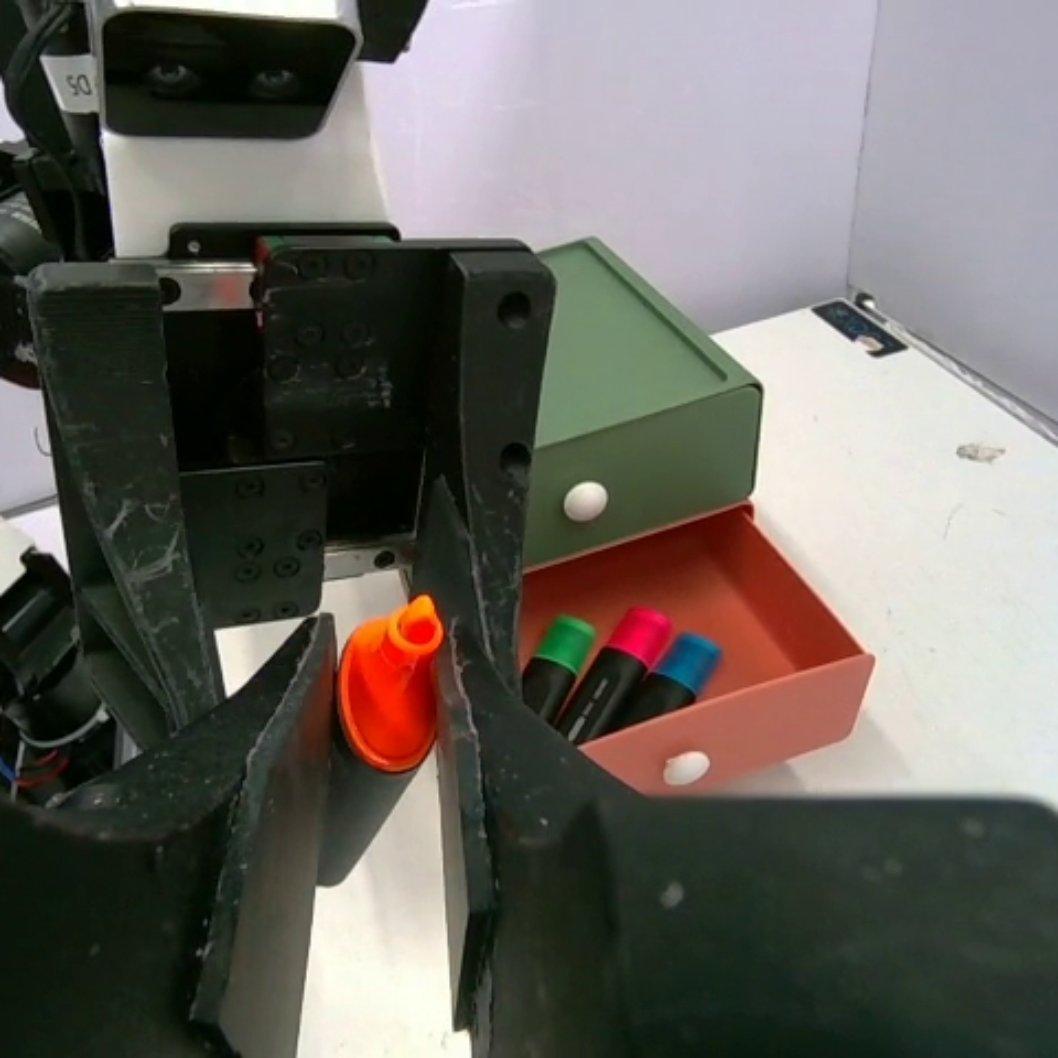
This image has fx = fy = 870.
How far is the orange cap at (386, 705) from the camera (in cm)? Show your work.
Physical span ~ 2.4 cm
Edge pixels: (382, 769), (393, 613)
Span in the image = sqrt((393 - 382)**2 + (769 - 613)**2) = 156 px
Depth = focal length * physical span / span in the image = 870 * 2.4 / 156 = 13.4 cm
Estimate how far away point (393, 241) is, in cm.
17.9
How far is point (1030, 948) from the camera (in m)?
0.031
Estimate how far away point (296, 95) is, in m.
0.161
